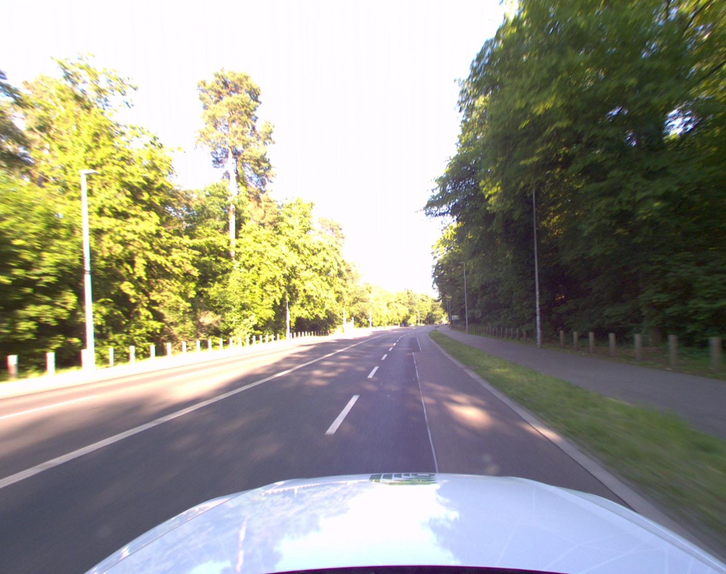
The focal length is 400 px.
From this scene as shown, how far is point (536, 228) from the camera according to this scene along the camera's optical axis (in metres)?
20.9

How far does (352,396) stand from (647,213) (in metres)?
11.5

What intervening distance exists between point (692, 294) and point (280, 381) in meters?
13.8

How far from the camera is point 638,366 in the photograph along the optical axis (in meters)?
11.1

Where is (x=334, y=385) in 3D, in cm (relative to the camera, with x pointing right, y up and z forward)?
(-69, -249, 1021)

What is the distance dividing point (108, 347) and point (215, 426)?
1798 centimetres

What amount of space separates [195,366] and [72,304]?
22.6ft

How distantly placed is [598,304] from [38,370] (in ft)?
90.1

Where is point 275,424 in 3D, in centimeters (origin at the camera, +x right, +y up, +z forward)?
(-136, -214, 631)

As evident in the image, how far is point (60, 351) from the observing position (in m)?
19.3

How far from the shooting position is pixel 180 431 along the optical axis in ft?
19.8

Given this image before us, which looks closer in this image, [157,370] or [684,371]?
[684,371]

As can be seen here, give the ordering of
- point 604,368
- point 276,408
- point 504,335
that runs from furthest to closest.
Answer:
point 504,335 > point 604,368 > point 276,408

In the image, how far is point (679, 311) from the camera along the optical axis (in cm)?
1247

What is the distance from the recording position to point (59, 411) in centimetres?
793

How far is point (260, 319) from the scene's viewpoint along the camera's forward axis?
4047 cm

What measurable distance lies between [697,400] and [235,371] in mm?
12810

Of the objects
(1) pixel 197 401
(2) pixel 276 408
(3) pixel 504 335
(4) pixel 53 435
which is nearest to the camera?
(4) pixel 53 435

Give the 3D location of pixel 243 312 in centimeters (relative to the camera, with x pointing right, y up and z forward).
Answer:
(-1068, -239, 3756)

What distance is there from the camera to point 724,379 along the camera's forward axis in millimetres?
8195

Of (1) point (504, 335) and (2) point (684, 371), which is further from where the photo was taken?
(1) point (504, 335)

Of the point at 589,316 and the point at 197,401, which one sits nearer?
the point at 197,401

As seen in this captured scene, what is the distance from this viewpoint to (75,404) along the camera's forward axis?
8.66 metres
